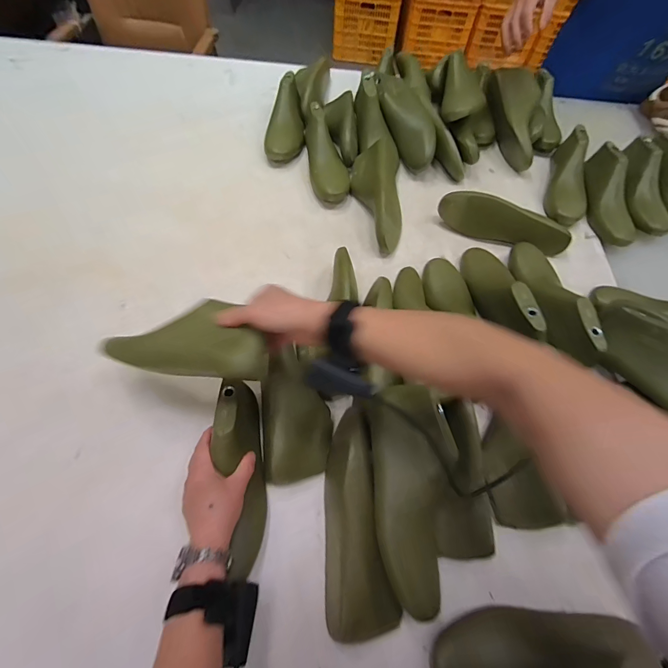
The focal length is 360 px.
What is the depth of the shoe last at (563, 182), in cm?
75.1
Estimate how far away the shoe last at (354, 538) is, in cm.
44.0
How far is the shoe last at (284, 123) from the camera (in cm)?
81.2
